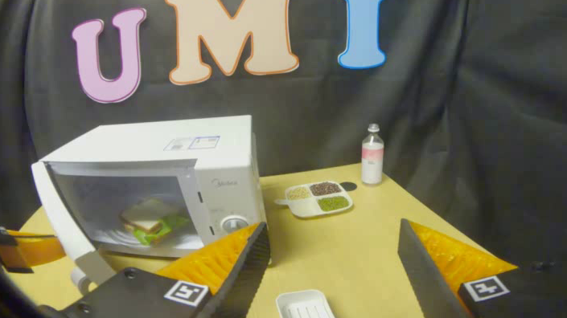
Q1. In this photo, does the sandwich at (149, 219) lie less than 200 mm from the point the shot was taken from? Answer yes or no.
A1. no

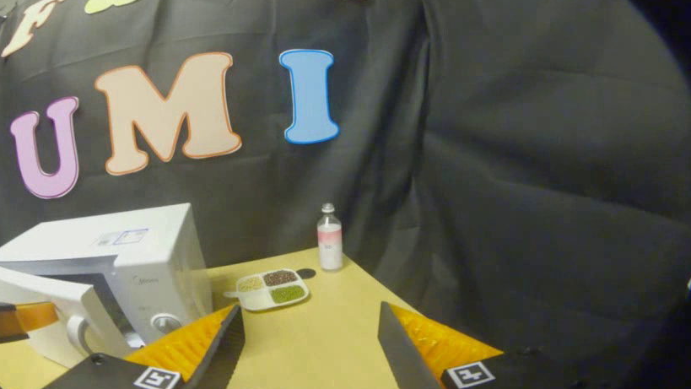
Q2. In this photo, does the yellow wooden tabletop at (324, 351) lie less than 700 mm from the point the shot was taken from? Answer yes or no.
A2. yes

